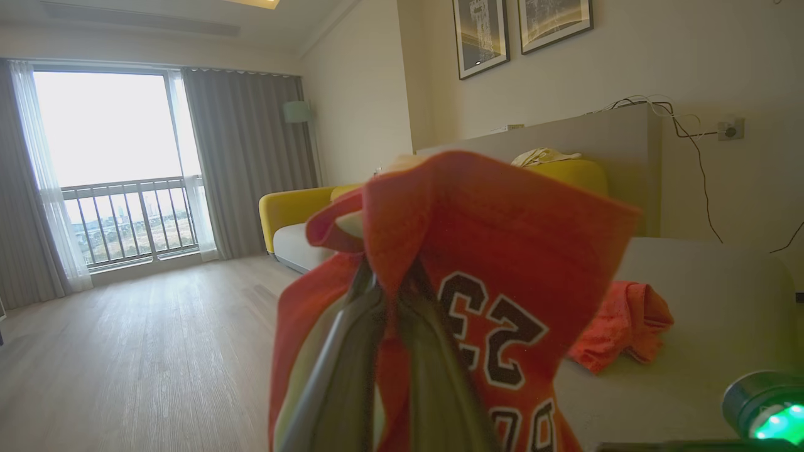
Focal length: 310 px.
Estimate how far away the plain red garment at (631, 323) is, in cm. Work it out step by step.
Actual size ≈ 13.8 cm
Opposite edges: (602, 369), (653, 289)
Size in pixels = sqrt((653 - 602)^2 + (369 - 289)^2) = 95 px
Distance from the camera = focal length * actual size / size in pixels = 310 * 13.8 / 95 = 45.0 cm
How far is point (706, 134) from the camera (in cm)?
125.3
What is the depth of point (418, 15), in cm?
229.2
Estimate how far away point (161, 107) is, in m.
2.847
